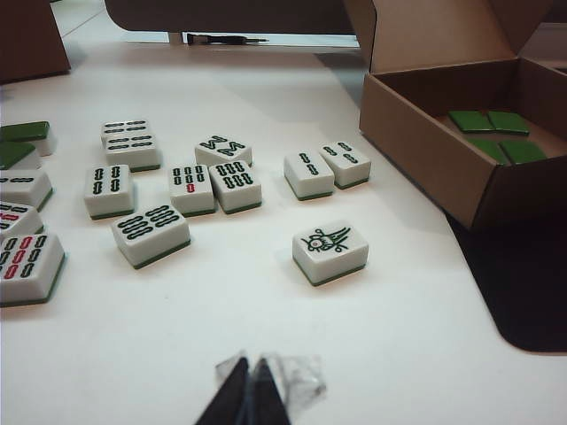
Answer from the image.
Measured from the camera, point [61, 44] sits behind point [299, 343] by 311 mm.
The estimated depth of point [418, 385] from the camera is 215 mm.
The range from the camera to point [421, 256] is 292 mm.
The distance from the camera to point [94, 298] is 256 mm.
Of point [414, 358] and point [381, 111], the camera is closer to point [414, 358].
